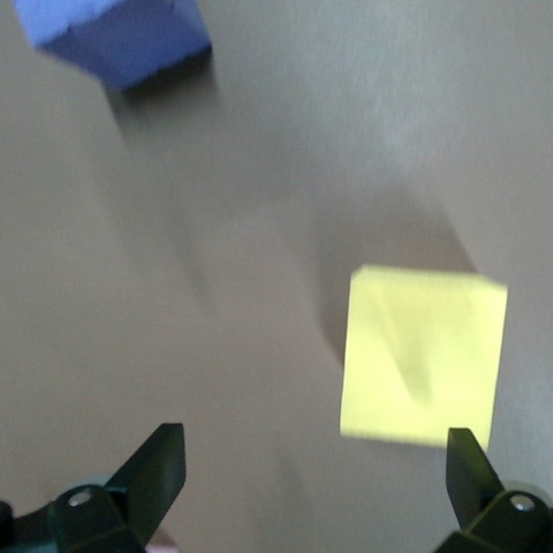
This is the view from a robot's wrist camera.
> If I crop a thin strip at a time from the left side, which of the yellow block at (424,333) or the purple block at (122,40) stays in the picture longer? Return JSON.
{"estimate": "the yellow block"}
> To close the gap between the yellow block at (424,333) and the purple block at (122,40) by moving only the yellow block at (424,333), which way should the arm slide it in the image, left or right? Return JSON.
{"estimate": "left"}
